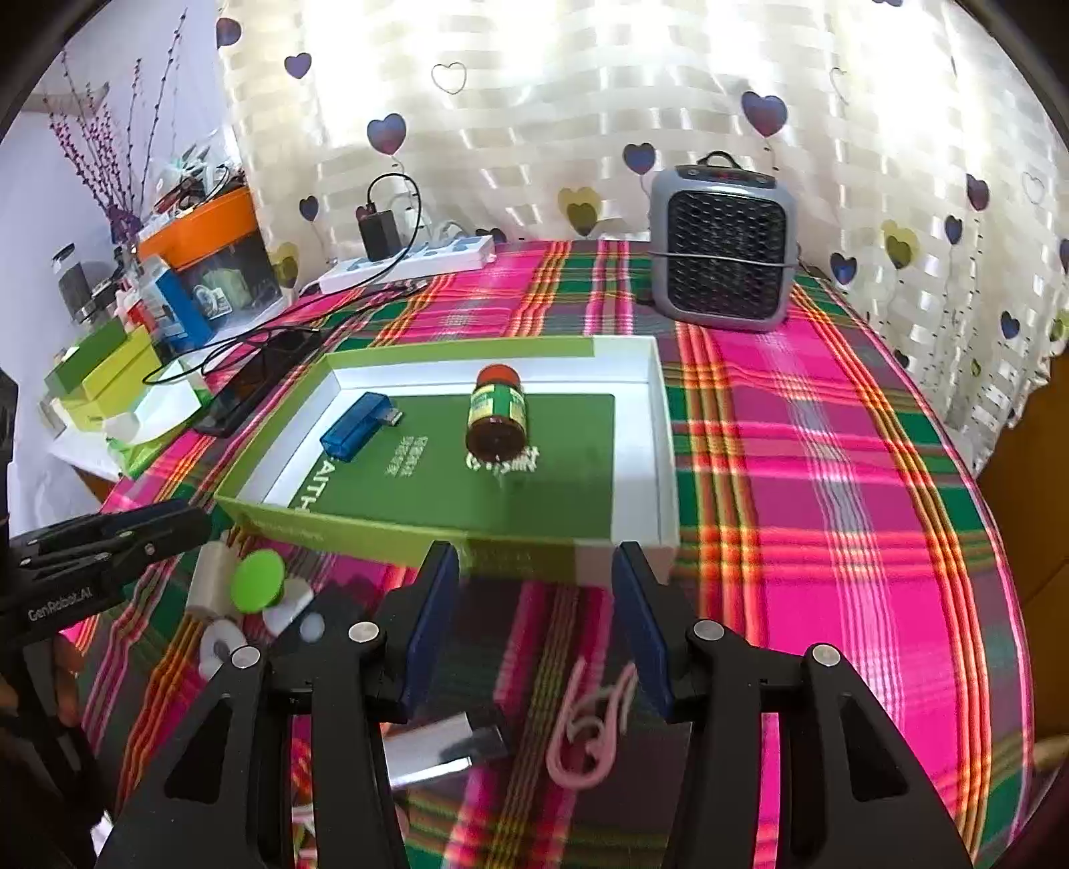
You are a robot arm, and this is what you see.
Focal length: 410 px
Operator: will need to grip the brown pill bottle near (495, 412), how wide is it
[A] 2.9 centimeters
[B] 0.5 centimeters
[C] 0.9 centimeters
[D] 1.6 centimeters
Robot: A
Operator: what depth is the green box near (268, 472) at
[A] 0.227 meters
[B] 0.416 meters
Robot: A
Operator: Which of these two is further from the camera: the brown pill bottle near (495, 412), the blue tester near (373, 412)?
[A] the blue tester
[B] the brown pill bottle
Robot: A
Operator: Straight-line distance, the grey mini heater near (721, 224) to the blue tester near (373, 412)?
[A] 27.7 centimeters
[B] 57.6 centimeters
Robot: A
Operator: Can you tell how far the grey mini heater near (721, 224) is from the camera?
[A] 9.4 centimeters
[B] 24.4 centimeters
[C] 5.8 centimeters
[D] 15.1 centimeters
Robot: B
